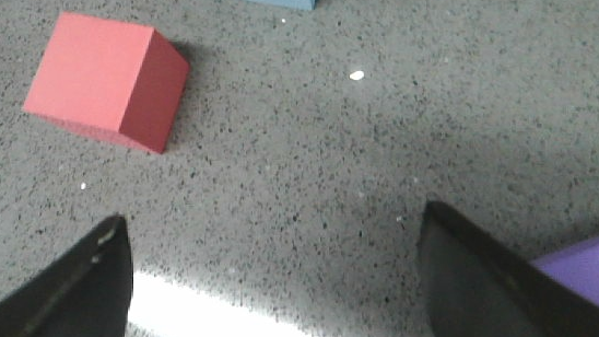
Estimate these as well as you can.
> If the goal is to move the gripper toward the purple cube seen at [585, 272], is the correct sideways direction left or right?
right
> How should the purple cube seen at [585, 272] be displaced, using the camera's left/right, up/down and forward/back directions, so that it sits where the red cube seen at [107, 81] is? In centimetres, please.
21.6 centimeters left, 8.1 centimeters up and 7.0 centimeters forward
